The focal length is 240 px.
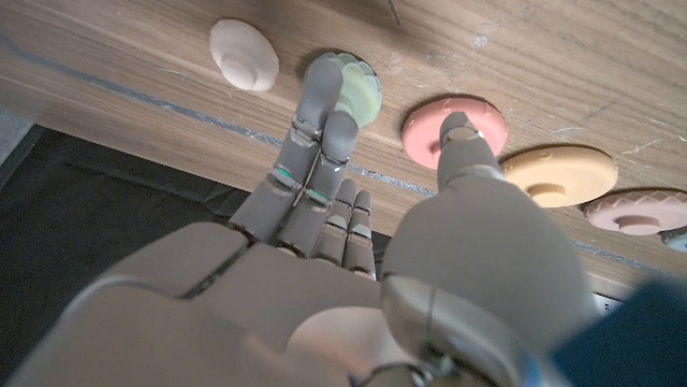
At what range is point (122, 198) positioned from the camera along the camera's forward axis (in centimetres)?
46.8

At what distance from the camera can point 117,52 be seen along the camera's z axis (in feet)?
0.74

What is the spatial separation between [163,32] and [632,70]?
0.32 meters

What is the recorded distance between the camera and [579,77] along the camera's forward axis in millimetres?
146

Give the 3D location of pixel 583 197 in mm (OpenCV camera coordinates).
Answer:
(220, -4, 224)

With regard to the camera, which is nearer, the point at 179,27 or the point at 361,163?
the point at 179,27

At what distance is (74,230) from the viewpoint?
0.44 m

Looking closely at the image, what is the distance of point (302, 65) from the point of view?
18.9 cm

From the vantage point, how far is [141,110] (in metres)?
0.31

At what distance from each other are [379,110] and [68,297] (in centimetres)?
58.6

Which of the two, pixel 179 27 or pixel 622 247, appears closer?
pixel 179 27

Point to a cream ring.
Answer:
(245, 53)

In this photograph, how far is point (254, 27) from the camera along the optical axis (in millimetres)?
169

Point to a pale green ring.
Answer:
[350,88]

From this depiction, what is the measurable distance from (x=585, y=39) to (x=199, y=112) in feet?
1.12

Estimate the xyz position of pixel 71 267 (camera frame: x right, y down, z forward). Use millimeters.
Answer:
(-486, 106, 422)

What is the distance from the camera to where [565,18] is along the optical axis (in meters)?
0.12

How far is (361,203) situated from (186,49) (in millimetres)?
194

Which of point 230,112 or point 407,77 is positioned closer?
point 407,77
